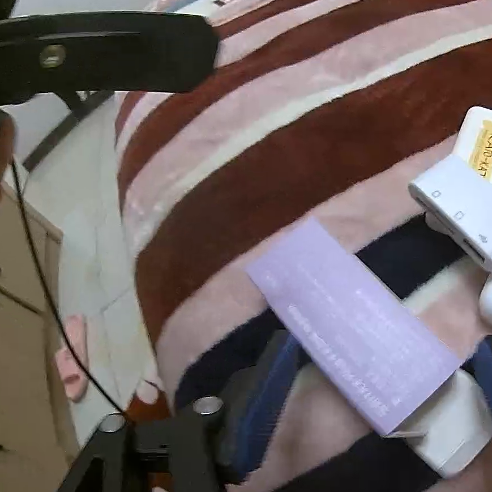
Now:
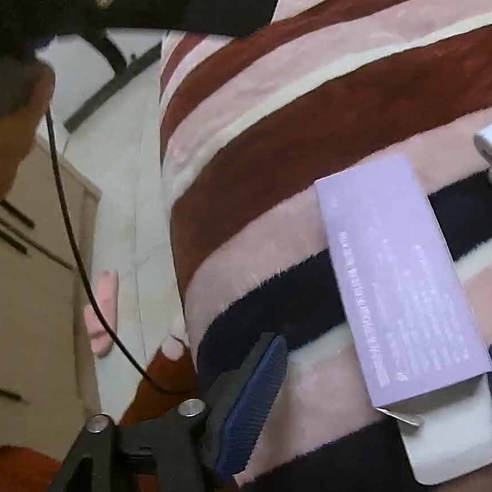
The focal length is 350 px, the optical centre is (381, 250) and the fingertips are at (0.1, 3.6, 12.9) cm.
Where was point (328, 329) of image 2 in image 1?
[302, 364]
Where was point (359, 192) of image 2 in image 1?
[293, 260]
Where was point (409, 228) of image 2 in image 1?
[349, 283]
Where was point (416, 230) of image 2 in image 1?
[356, 283]
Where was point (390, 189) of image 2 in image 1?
[321, 254]
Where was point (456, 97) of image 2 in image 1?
[399, 137]
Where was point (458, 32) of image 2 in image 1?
[397, 70]
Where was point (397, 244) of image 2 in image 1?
[341, 297]
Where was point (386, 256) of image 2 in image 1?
[339, 308]
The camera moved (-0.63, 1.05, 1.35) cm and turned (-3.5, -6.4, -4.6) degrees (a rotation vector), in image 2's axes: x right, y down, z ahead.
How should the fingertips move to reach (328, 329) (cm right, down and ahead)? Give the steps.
Same point in image 1: (302, 364)
Lens distortion: too large to triangulate
Depth ≈ 13.2 cm
Right of the camera ≈ -2.1 cm
Down from the camera ≈ 3.1 cm
Offset = (right, down, depth) - fingertips = (-2.1, 3.1, 13.2) - (0.1, 3.6, 12.9) = (-2.2, -0.5, 0.3) cm
If I closed now, would that point be between the fingertips? maybe
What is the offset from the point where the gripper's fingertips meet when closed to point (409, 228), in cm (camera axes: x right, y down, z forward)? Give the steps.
Same point in image 1: (349, 283)
Lens distortion: small
Corrected for the turn = (349, 283) rotated by (3.5, 6.4, 4.6) degrees = (387, 260)
Disparity in y = 260 - 228 = 32 px
Pixels from centre = 260 - 250 = 10 px
Depth = (focal length · move down - pixels from centre · move ahead) / disparity = (350 · 1.05 - 10 · 1.35) / 32 = (367.5 - 13.5) / 32 = 354 / 32 = 11.1 cm
Right of the camera = (x - centre x) · depth / focal length = (409 - 381) · 11.1 / 350 = 0.9 cm
Down from the camera = (y - centre y) · depth / focal length = (228 - 250) · 11.1 / 350 = -0.7 cm
Offset = (right, down, depth) - fingertips = (0.9, -0.7, 11.1) - (0.1, 3.6, 12.9) = (0.8, -4.3, -1.8) cm
If I closed now, would that point be between the fingertips? no
